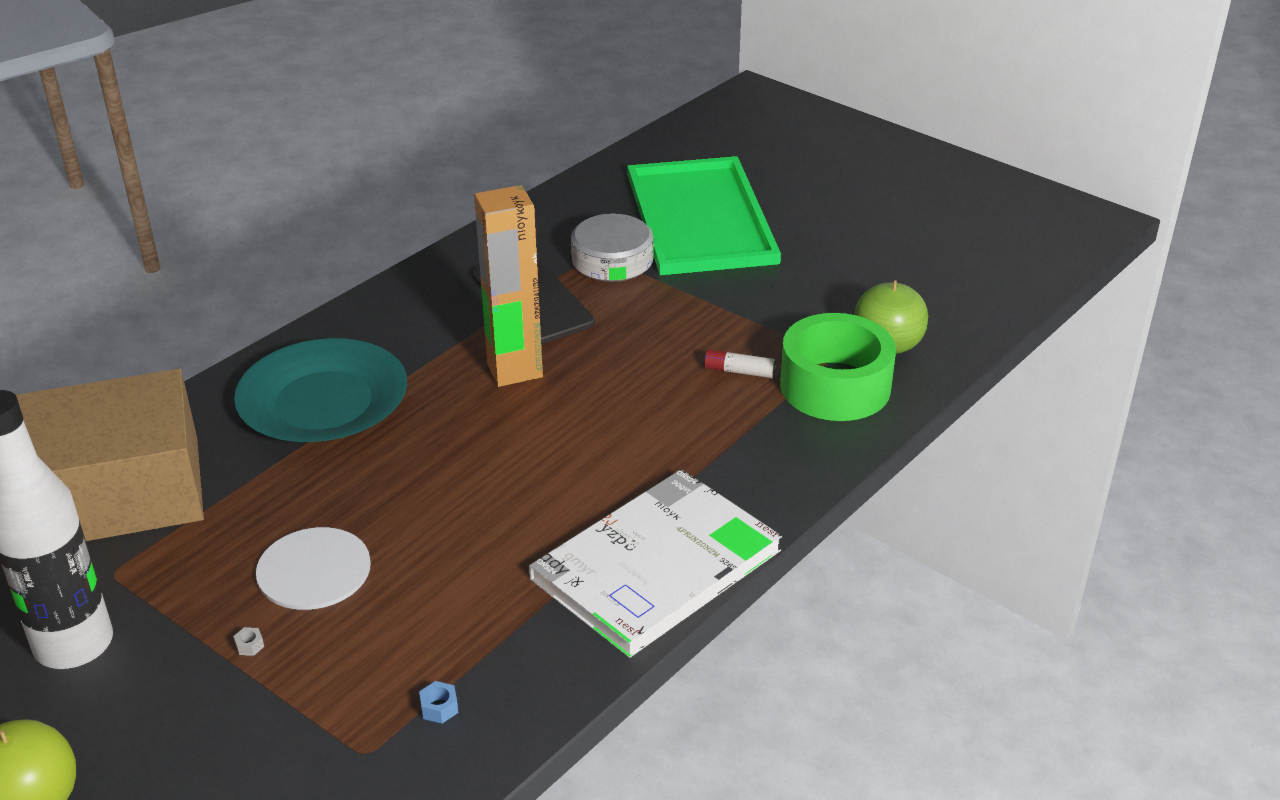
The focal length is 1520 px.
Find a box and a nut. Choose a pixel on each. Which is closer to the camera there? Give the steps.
Box: at (509, 284), depth ≈ 136.0 cm
Nut: at (249, 646), depth ≈ 115.3 cm
Depths: 115.3 < 136.0
Closer to the camera: nut
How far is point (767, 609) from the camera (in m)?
2.10
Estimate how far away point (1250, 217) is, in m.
2.92
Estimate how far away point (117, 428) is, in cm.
125.2
